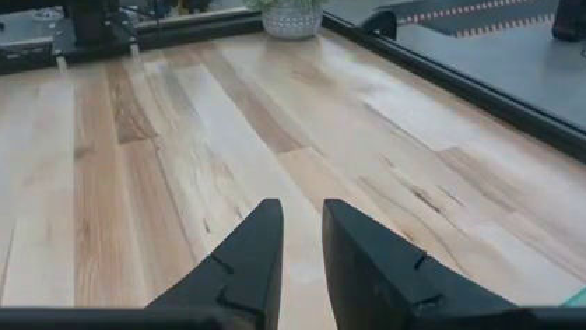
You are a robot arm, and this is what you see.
From the lens, pixel 367,141 is about 43cm away.
Between pixel 34,144 and pixel 565,259, the one more in the foreground is pixel 565,259.
Pixel 519,199 appears at a camera distance of 35cm.
Weighing pixel 132,179 against pixel 537,37 for camera distance, the nearer is pixel 132,179.
Pixel 548,176 appears at a camera distance of 38cm.
The straight-line distance between pixel 367,141 and pixel 34,144 is 33cm.
